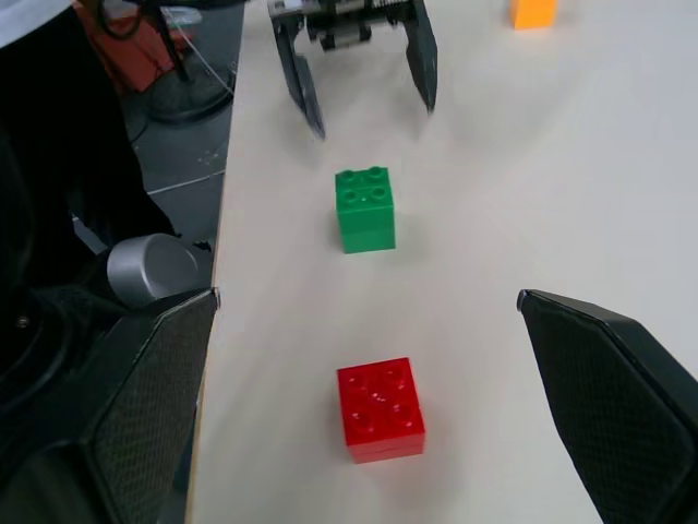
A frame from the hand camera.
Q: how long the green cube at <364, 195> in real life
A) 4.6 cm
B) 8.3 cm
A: A
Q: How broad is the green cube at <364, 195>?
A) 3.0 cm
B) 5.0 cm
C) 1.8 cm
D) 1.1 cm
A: A
